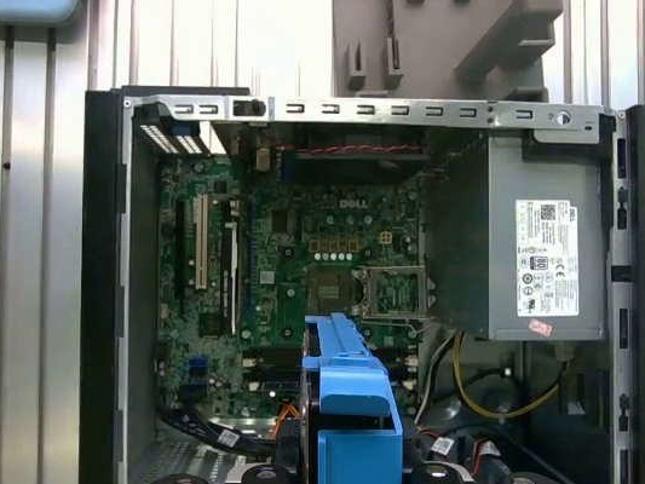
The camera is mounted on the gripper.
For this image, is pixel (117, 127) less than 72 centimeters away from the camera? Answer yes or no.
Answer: Yes.
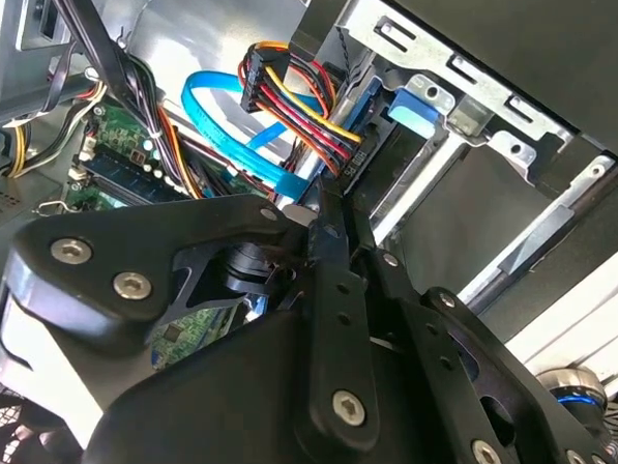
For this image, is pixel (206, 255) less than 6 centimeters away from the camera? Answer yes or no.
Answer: No.
